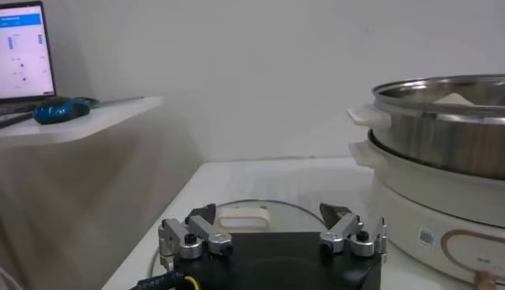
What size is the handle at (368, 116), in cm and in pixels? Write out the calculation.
Physical size ≈ 5.2 cm
Opposite edges: (349, 116), (390, 116)
Apparent size = 390 − 349 = 41 px
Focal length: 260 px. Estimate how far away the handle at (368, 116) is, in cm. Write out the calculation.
Depth = focal length × physical size / apparent size = 260 × 5.2 / 41 = 33.0 cm
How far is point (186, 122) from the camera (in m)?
0.733
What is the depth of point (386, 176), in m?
0.364
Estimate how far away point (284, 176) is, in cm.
63.5
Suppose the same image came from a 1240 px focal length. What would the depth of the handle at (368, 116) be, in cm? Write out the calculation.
Depth = focal length × physical size / apparent size = 1240 × 5.2 / 41 = 157.3 cm
